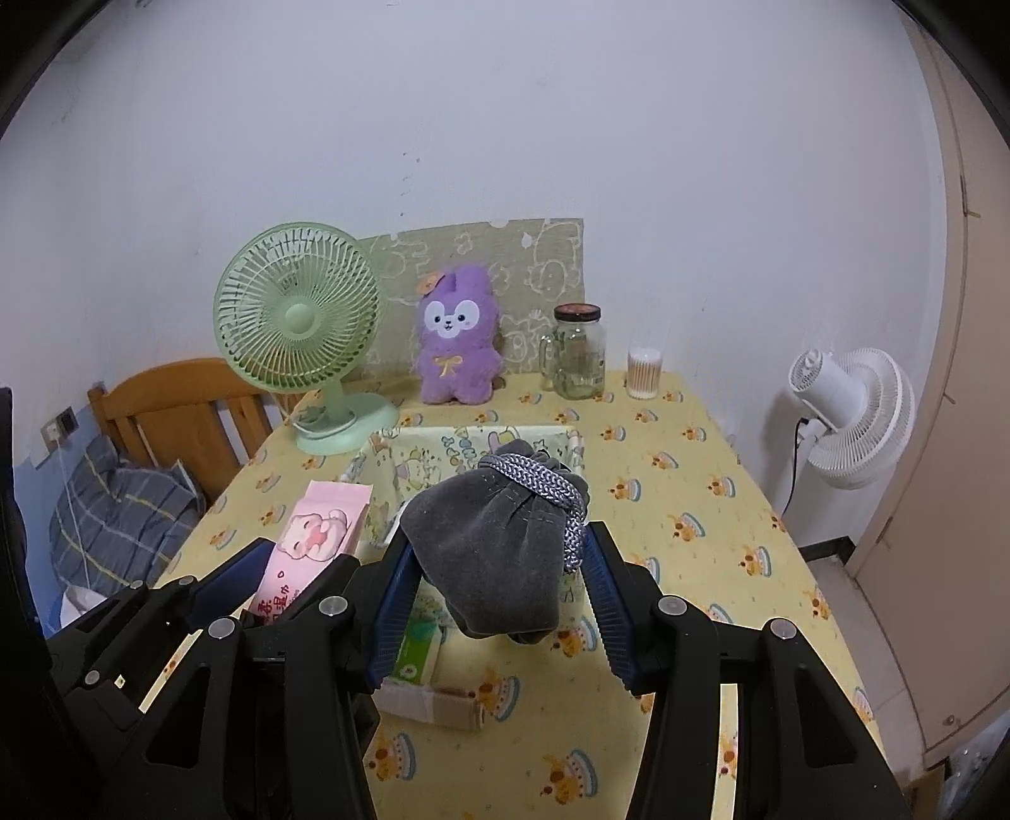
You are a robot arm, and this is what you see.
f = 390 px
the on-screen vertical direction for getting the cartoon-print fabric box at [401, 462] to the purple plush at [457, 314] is up
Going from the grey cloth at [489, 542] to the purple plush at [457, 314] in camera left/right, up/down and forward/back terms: 6.6 cm left, 21.2 cm up and 48.1 cm forward.
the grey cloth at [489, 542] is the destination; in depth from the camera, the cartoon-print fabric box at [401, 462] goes closer
